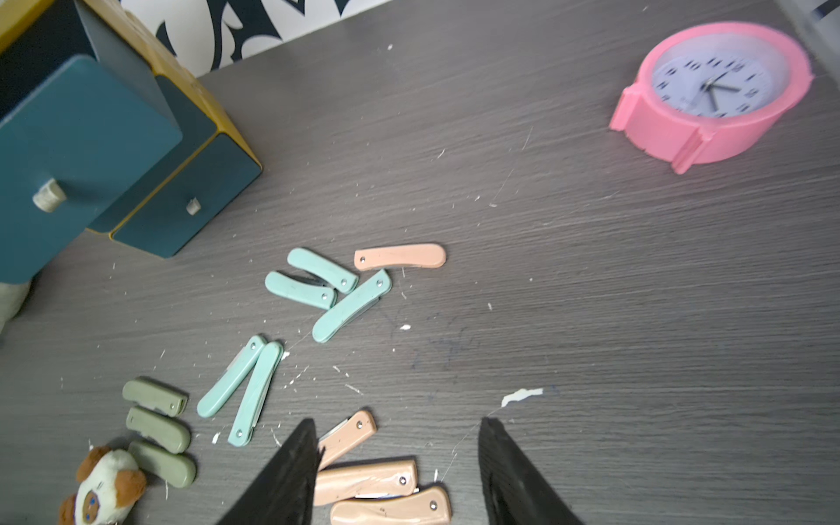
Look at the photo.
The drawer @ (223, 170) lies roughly 41.0 cm from the fingertips.
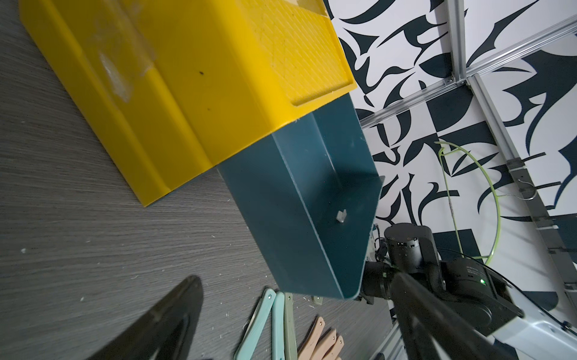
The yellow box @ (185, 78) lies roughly 12.8 cm from the fingertips.
